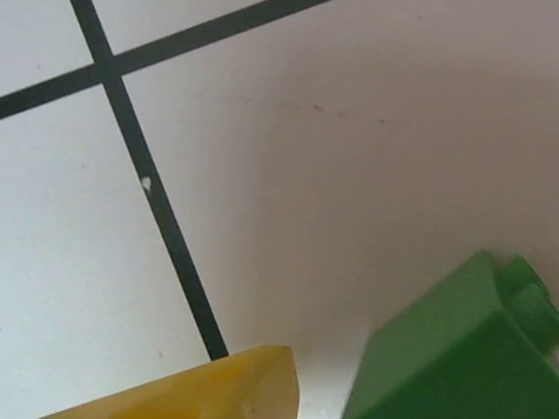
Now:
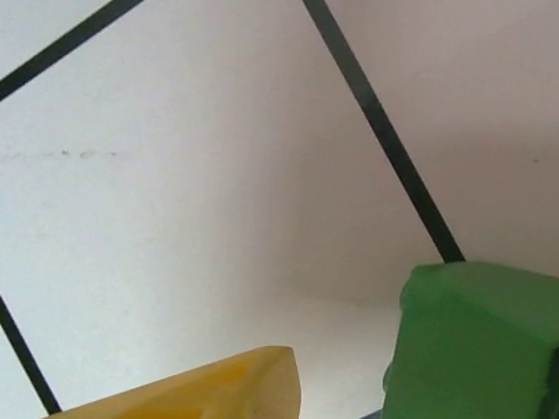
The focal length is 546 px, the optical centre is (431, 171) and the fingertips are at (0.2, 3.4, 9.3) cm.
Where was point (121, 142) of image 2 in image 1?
[394, 108]
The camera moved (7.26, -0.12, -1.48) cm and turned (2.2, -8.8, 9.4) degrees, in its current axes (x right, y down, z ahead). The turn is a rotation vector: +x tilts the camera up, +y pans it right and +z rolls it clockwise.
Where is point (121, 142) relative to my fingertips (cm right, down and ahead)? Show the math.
In image 1: (394, 108)
Lens distortion: small
Corrected for the turn = (394, 108) rotated by (-2.2, 8.8, -9.4) degrees = (470, 129)
Shift in x = 470 - 121 = 349 px
Pixels from centre = 470 - 431 = 39 px
Depth = (focal length * move right - pixels from centre * move ahead) / shift = (546 * 7.26 - 39 * (-1.48)) / 349 = (3963.96 - (-57.72)) / 349 = 4021.68 / 349 = 11.5 cm
Right of the camera = (x - centre x) * depth / focal length = (121 - 431) * 11.5 / 546 = -6.5 cm
Down from the camera = (y - centre y) * depth / focal length = (142 - 171) * 11.5 / 546 = -0.6 cm
Offset = (right, down, depth) - fingertips = (-6.5, -0.6, 11.5) - (0.2, 3.4, 9.3) = (-6.7, -4.0, 2.2) cm
Between the fingers? no
